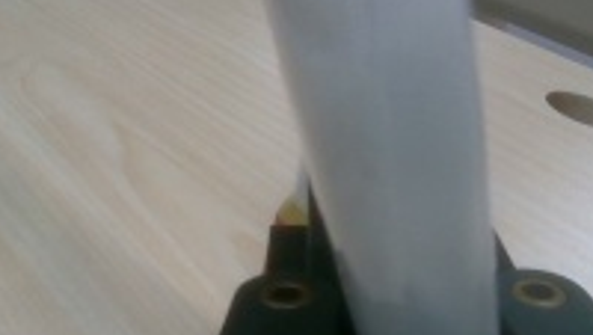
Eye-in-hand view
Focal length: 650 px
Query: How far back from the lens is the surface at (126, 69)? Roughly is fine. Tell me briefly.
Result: Roughly 33 centimetres from the viewpoint.
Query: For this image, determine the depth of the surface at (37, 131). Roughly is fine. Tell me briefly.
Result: Maybe 27 centimetres.
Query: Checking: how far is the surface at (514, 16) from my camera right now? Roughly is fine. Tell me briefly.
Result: It's 160 centimetres away.
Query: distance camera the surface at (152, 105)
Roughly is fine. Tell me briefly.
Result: Around 30 centimetres.
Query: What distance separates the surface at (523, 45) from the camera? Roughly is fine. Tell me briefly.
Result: Around 48 centimetres.
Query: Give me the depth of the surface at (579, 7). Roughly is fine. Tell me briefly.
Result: The depth is 146 centimetres.
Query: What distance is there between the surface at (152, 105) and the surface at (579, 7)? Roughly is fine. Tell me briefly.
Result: I'd say 141 centimetres.
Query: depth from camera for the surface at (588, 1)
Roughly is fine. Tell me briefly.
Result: Looks like 144 centimetres.
